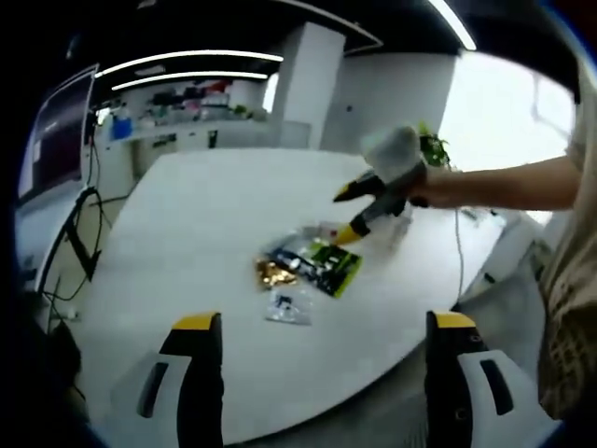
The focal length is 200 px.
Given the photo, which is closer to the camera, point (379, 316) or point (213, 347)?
point (213, 347)

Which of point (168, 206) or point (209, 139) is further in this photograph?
point (209, 139)

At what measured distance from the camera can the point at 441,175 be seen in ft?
0.718

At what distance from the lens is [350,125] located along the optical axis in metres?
2.990

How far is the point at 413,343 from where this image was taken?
232mm

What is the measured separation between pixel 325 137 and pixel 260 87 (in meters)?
2.702

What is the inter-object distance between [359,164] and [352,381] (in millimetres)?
1174

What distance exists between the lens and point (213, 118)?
11.900 feet

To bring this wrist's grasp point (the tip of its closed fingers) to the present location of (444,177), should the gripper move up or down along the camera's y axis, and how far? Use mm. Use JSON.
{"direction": "up", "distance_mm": 119}

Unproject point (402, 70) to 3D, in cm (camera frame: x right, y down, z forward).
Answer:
(122.4, -230.2, 197.3)

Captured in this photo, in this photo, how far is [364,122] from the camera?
2.775 meters

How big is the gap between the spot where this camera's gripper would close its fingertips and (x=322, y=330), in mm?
140

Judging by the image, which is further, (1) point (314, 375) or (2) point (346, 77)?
(2) point (346, 77)

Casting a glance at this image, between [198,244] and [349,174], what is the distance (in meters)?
0.758

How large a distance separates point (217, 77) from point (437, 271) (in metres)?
5.495

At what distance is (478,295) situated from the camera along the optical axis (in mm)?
281

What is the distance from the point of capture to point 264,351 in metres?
0.196

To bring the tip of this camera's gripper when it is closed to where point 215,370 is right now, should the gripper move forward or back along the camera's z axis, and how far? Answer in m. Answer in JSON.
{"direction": "back", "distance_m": 0.064}

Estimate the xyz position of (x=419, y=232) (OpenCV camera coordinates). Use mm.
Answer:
(304, 9, 540)

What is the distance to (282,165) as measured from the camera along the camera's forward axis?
819 millimetres

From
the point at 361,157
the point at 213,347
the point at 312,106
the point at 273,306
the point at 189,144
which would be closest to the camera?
the point at 213,347

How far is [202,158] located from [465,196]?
0.962 meters

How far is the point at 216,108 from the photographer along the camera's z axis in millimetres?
3637

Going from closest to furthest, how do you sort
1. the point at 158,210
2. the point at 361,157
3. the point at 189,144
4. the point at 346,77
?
the point at 158,210
the point at 361,157
the point at 189,144
the point at 346,77

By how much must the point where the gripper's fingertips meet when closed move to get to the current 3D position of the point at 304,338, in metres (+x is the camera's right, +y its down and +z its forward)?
(-0.014, 0.086, 0.099)

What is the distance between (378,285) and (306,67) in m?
2.879

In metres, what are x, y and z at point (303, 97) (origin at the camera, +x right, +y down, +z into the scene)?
(-0.198, -1.852, 2.330)
